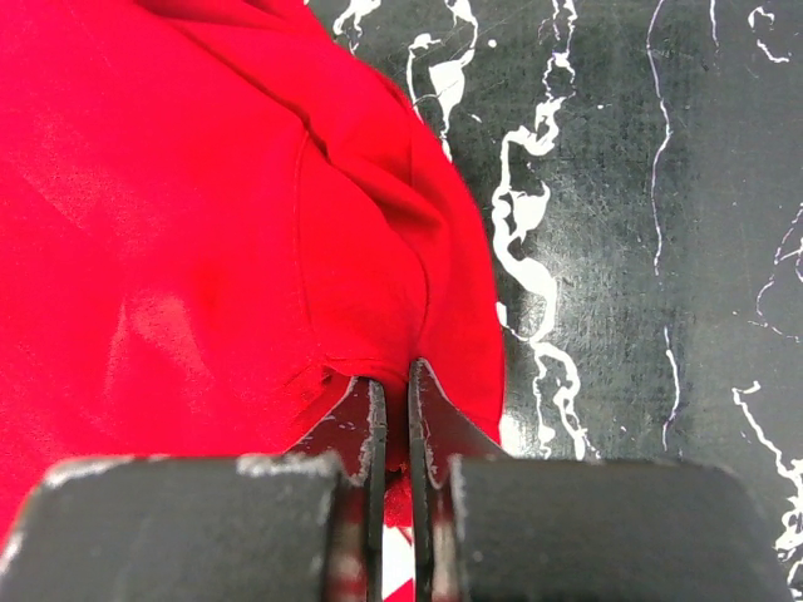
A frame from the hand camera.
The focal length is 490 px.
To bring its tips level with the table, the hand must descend 0.070 m.
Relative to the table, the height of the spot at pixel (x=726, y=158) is 0.000 m.
